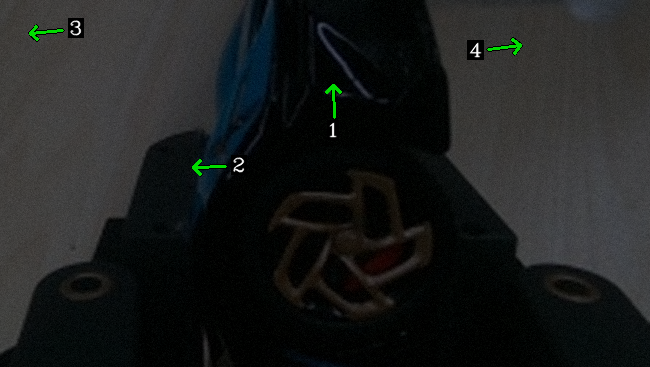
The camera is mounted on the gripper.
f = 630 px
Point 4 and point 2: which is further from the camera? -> Point 4.
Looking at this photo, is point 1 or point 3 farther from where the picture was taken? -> Point 3.
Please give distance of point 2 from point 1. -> 28 millimetres.
